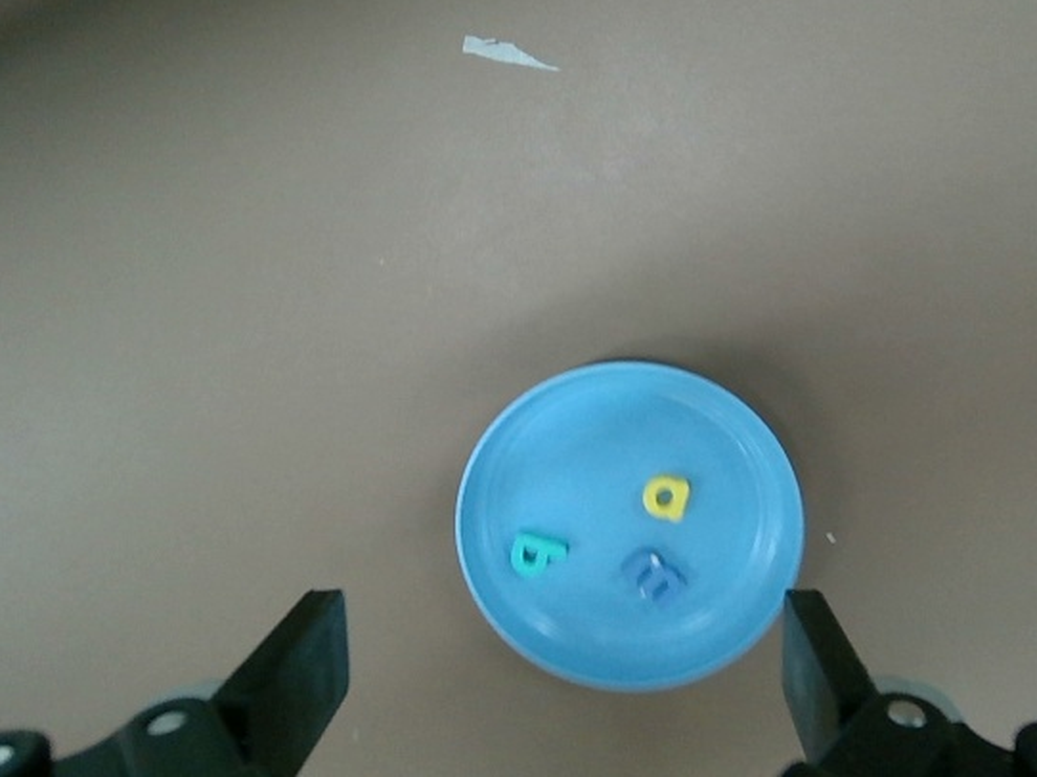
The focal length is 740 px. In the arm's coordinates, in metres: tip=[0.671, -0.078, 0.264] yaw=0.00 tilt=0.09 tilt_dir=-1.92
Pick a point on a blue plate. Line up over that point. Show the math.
Blue plate: pixel (618, 594)
Spot straight below the gripper: (609, 361)
Gap right in the image: about 0.002 m
Gap up in the image: about -0.147 m
Image right, in the arm's axes = (cos(yaw), sin(yaw)) = (cos(0.00), sin(0.00)) = (1.000, 0.000)
Image up, in the arm's axes = (-sin(yaw), cos(yaw)) = (0.000, 1.000)
Move = gap right * image right + gap up * image up = 0.002 * (1.000, 0.000) + (-0.147) * (0.000, 1.000) = (0.002, -0.147) m
Goal = tip + move = (0.671, -0.078) + (0.002, -0.147) = (0.673, -0.225) m
Distance to move = sqrt(0.002^2 + (-0.147)^2) = 0.147 m
Lined up before moving (within 0.02 m)? 0.147 >= 0.02, so no
